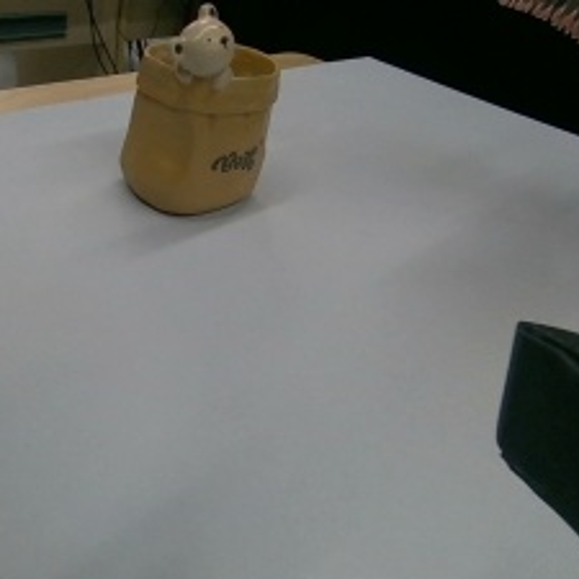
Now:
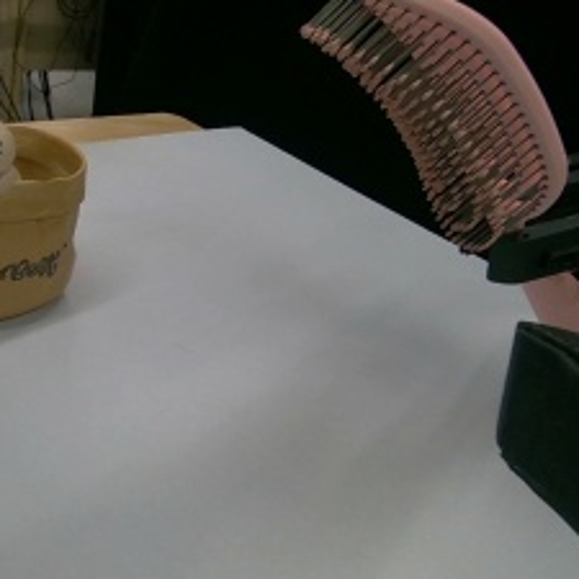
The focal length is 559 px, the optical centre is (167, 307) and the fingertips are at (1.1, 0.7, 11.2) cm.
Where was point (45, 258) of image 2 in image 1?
[247, 152]
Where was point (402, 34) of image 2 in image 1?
out of view
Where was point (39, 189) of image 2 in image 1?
[248, 85]
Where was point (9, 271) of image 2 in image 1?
[220, 163]
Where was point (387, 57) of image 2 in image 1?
out of view
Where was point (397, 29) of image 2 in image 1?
out of view
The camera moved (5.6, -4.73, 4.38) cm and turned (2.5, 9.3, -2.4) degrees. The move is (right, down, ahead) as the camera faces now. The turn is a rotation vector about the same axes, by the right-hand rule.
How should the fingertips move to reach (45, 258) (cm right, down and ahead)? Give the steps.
In image 1: (247, 152)
Lens distortion: small
Corrected for the turn = (247, 152) rotated by (-2.5, -9.3, 2.4) degrees = (161, 181)
Shift in x = 161 - 45 = 116 px
Pixels from centre = 161 - 167 = -6 px
Depth = (focal length * move right - pixels from centre * move ahead) / shift = (559 * 5.6 - (-6) * 4.38) / 116 = (3130.4 - (-26.28)) / 116 = 3156.68 / 116 = 27.2 cm
Right of the camera = (x - centre x) * depth / focal length = (45 - 167) * 27.2 / 559 = -5.9 cm
Down from the camera = (y - centre y) * depth / focal length = (258 - 307) * 27.2 / 559 = -2.4 cm
From the fingertips = (right, down, depth) - fingertips = (-5.9, -2.4, 27.2) - (1.1, 0.7, 11.2) = (-7.0, -3.1, 16.0) cm
Between the fingers? no
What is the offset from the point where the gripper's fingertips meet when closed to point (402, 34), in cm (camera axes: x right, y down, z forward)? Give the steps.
In image 1: out of view, so can't triangulate
Depth ~ 18.0 cm
Right of the camera = (x - centre x) * depth / focal length = (402 - 167) * 18.0 / 559 = 7.6 cm
Down from the camera = (y - centre y) * depth / focal length = (34 - 307) * 18.0 / 559 = -8.8 cm
From the fingertips = (right, down, depth) - fingertips = (7.6, -8.8, 18.0) - (1.1, 0.7, 11.2) = (6.5, -9.5, 6.8) cm
Between the fingers? no
